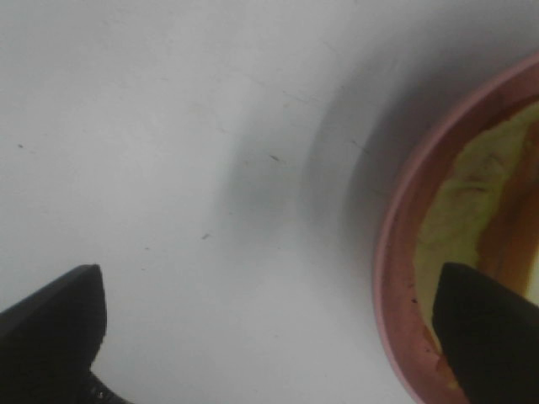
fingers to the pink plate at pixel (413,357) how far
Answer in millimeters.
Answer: Around 128 millimeters.
